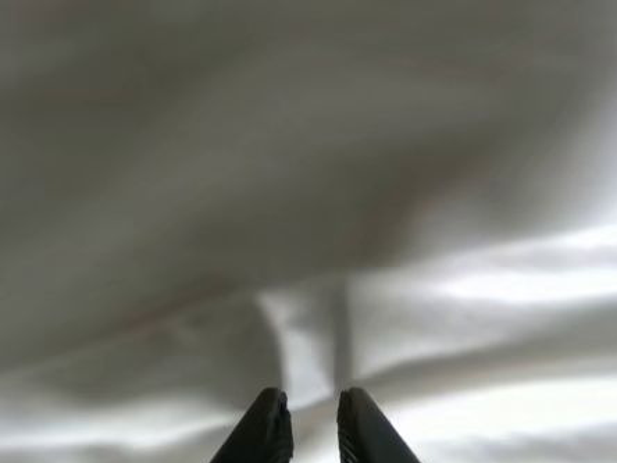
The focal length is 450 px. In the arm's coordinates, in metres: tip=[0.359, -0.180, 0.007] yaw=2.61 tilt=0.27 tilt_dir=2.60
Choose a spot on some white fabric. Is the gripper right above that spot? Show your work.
White fabric: at (220, 199)
Spot straight below the gripper: (298, 378)
Offset right in the image: about -0.014 m
Offset up in the image: about 0.044 m
Image right, in the arm's axes = (cos(yaw), sin(yaw)) = (cos(2.61), sin(2.61)) = (-0.862, 0.507)
Image up, in the arm's axes = (-sin(yaw), cos(yaw)) = (-0.507, -0.862)
Move = offset right * image right + offset up * image up = -0.014 * (-0.862, 0.507) + 0.044 * (-0.507, -0.862) = (-0.010, -0.045) m
Target = tip + move = (0.359, -0.180) + (-0.010, -0.045) = (0.349, -0.225) m
Length of the move = sqrt((-0.010)^2 + (-0.045)^2) = 0.046 m
Lined up (within 0.02 m)? 0.046 >= 0.02, so no
